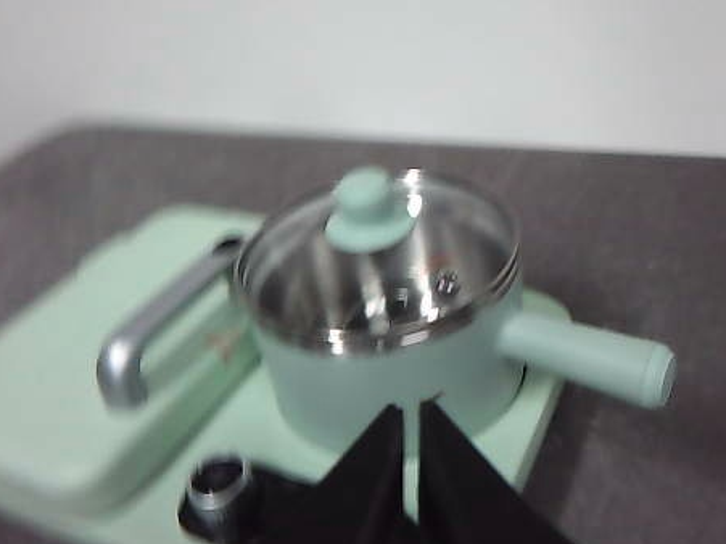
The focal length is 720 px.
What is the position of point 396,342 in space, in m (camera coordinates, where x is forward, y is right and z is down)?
(0.341, 0.016, 0.033)

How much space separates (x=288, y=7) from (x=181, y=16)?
0.158 m

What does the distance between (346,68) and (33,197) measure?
403 mm

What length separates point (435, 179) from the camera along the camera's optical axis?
43.6 centimetres

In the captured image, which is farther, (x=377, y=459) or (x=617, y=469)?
(x=617, y=469)

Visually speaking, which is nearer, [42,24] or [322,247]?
[322,247]

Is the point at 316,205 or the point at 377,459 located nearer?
the point at 377,459

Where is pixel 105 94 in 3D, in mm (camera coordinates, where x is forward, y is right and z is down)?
(1052, -364, -253)

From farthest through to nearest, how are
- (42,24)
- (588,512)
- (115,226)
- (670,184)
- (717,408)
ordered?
1. (42,24)
2. (115,226)
3. (670,184)
4. (717,408)
5. (588,512)

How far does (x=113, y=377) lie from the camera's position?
40.1cm

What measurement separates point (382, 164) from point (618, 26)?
0.283m

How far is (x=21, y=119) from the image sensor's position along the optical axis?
3.867 ft

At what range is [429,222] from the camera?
0.413 m

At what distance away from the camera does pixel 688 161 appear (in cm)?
69.5

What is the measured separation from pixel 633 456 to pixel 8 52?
3.452 ft

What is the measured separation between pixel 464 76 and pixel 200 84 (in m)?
0.365

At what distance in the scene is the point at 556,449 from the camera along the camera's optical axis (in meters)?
0.444

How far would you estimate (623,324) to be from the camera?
52.5 centimetres

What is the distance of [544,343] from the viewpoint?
357 millimetres

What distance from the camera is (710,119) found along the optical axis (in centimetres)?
68.4

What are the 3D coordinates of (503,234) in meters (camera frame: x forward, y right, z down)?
(0.393, 0.077, -0.021)

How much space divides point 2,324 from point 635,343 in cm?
56.3

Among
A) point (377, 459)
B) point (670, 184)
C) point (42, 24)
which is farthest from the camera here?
point (42, 24)
